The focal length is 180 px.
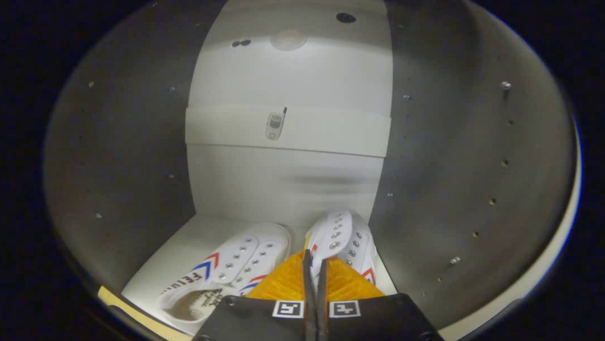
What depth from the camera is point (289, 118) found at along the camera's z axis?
270mm

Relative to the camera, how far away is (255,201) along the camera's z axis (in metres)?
0.31

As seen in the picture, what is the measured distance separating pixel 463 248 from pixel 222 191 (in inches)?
13.68

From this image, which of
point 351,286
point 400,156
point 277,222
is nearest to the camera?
point 351,286

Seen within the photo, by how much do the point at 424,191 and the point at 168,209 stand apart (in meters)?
0.37

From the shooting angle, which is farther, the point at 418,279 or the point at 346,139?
the point at 346,139

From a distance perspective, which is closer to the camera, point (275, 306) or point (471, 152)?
point (275, 306)

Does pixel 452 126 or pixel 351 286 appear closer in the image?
pixel 351 286

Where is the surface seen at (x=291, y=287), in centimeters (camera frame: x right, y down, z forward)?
(-0.8, 7.8, 8.7)

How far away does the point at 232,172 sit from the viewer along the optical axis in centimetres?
29.6

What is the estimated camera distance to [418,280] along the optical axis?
0.13m

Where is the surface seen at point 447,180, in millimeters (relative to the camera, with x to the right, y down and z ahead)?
(130, 9, 128)

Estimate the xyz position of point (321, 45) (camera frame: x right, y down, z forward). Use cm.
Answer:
(2.5, -23.8, 23.8)

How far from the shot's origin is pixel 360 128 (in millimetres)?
269

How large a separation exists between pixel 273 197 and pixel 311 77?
0.23 m

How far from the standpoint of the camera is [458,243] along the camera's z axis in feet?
0.32

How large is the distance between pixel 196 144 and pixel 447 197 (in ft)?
1.19

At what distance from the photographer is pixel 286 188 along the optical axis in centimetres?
30.0

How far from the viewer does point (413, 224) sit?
17.3 cm

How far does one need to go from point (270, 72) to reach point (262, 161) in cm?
16.6

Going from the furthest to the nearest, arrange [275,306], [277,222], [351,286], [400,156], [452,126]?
1. [277,222]
2. [400,156]
3. [452,126]
4. [351,286]
5. [275,306]

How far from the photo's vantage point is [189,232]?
261 millimetres

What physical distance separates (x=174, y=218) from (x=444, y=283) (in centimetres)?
38.5
